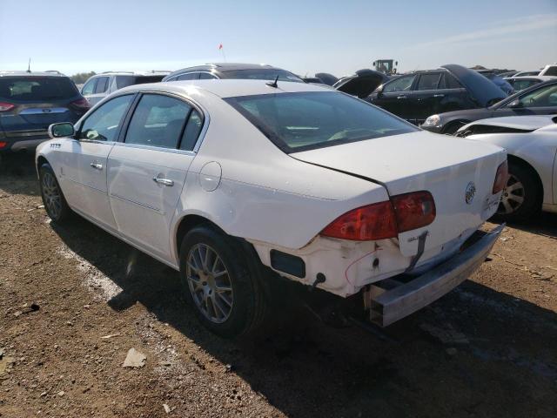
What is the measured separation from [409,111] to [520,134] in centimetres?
560

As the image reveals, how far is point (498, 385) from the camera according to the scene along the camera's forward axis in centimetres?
240

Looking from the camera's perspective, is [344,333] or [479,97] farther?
[479,97]

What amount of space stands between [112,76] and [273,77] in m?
5.44

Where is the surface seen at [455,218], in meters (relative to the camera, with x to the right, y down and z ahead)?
(0.95, 0.05, 2.38)

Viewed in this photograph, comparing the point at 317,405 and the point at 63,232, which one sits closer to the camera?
the point at 317,405

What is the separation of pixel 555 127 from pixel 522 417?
11.3 ft

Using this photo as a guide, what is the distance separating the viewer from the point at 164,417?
2291mm

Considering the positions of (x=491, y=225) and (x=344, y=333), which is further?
(x=491, y=225)

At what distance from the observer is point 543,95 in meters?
6.24

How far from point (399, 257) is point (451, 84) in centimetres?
811

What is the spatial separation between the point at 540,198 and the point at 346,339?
2.96 m

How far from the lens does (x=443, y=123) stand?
7477 millimetres

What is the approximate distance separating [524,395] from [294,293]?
1305mm

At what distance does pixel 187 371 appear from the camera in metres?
2.63

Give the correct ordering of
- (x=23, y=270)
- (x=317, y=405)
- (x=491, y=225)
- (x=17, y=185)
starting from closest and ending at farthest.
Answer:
(x=317, y=405)
(x=23, y=270)
(x=491, y=225)
(x=17, y=185)

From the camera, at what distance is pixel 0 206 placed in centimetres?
622

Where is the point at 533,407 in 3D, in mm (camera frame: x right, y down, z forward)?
(1290, 1000, 2238)

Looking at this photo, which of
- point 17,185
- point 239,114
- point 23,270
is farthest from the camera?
point 17,185

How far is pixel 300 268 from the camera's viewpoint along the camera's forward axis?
2.21 metres

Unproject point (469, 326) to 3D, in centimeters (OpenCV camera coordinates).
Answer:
(128, 78, 297)

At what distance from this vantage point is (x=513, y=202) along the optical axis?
185 inches

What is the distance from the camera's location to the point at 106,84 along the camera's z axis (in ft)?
38.8
